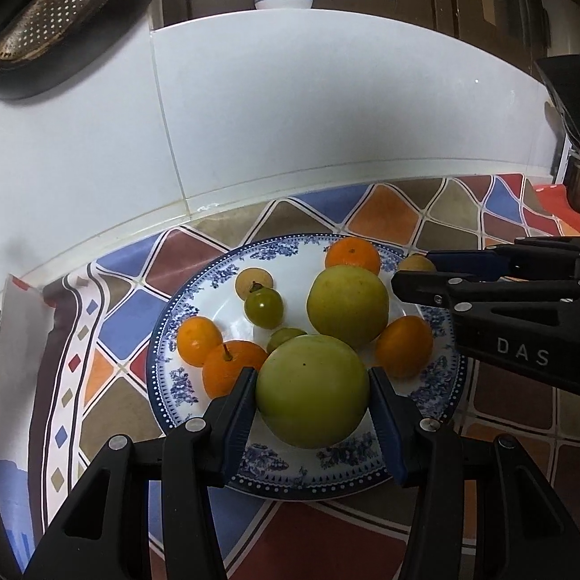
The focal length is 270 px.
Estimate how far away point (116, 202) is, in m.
0.212
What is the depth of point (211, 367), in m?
0.134
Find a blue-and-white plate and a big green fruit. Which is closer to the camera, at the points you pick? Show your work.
Blue-and-white plate: at (276, 470), depth ≈ 11.5 cm
Big green fruit: at (313, 385), depth ≈ 9.3 cm
Compare the depths: 9.3 < 11.5
Closer to the camera: big green fruit
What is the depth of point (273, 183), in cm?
26.5
